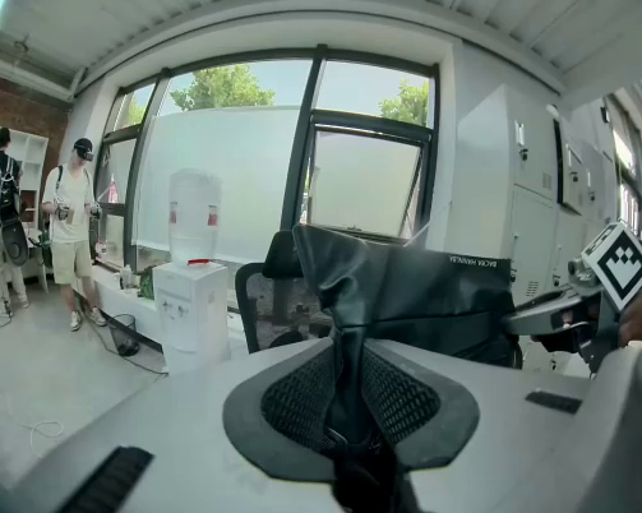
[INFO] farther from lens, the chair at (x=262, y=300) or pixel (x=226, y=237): Pixel (x=226, y=237)
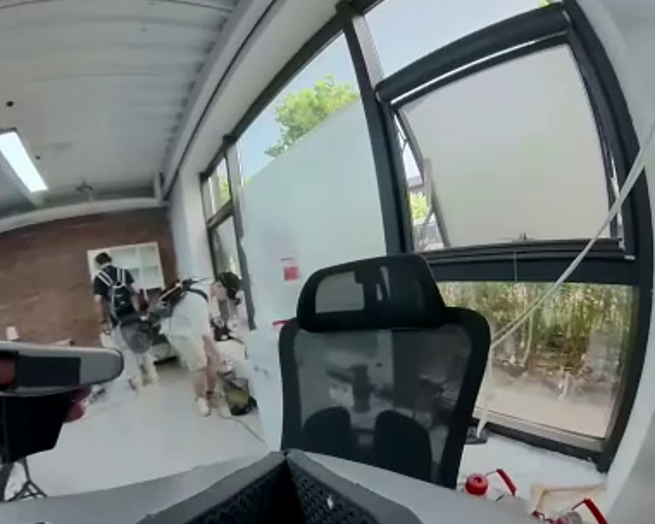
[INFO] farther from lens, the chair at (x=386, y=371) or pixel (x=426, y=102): Pixel (x=426, y=102)
